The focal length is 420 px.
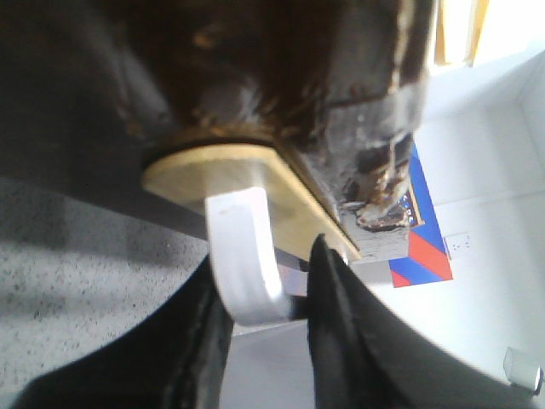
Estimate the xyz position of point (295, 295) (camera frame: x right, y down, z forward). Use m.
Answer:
(0.006, 0.028, 0.108)

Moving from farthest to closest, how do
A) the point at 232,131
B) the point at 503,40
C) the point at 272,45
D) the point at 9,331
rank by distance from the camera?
the point at 503,40, the point at 9,331, the point at 232,131, the point at 272,45

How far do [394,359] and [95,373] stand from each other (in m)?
0.044

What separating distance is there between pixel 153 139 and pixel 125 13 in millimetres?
31

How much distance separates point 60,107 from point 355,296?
0.066m

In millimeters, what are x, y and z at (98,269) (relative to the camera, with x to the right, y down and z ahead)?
(-115, 55, 277)

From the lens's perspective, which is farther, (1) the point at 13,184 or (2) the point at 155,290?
(2) the point at 155,290

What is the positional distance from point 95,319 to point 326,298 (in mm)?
216

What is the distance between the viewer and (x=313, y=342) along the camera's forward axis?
0.353ft

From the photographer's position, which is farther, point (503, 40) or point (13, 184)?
point (503, 40)

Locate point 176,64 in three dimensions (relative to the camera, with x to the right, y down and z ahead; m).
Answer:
(-0.014, -0.017, 0.060)

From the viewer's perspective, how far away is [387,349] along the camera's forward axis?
0.068m

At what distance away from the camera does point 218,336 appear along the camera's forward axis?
0.089m

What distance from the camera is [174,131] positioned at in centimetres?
7.7

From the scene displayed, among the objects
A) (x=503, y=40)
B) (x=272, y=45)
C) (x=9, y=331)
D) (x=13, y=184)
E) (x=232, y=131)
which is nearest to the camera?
(x=272, y=45)

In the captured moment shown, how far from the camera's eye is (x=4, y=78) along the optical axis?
0.061 meters

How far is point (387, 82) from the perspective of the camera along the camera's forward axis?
0.230 ft

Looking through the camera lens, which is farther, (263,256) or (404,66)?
(263,256)

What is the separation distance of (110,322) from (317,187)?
220 mm

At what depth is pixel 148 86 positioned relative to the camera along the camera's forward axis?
64 millimetres

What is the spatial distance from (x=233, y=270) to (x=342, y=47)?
0.050 metres

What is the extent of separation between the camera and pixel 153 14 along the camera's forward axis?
0.052 meters

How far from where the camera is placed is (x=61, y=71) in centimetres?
6.0
